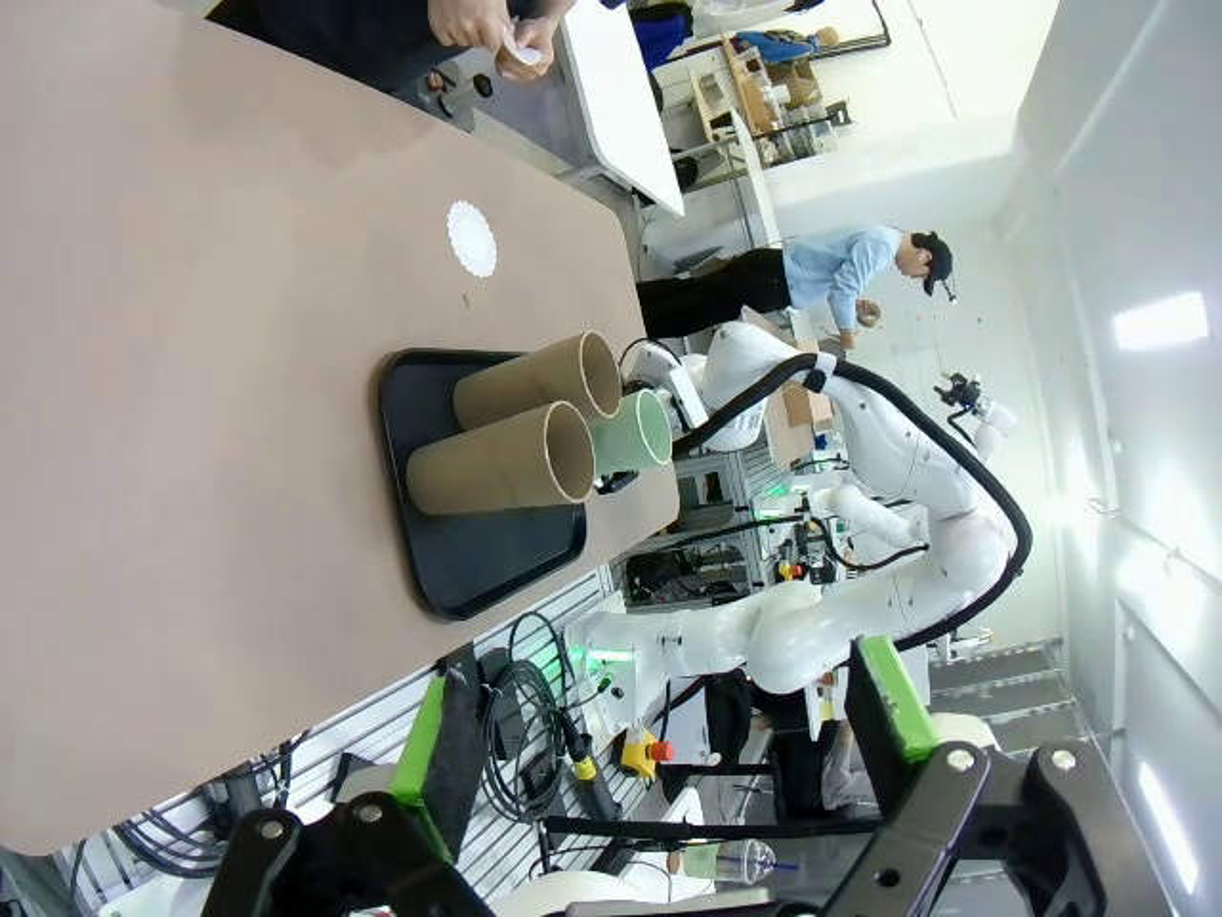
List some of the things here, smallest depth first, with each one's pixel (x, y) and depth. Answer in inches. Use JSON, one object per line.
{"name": "brown cardboard cup", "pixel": [543, 455], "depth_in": 21.4}
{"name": "brown cardboard cup", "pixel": [581, 371], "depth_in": 24.7}
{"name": "black tray", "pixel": [461, 566], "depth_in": 26.1}
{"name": "light green cup", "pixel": [636, 438], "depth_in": 29.7}
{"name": "white paper doily", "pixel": [472, 239], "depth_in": 30.8}
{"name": "clear plastic cup", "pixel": [749, 860], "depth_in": 43.2}
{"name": "cardboard box", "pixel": [800, 81], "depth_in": 173.6}

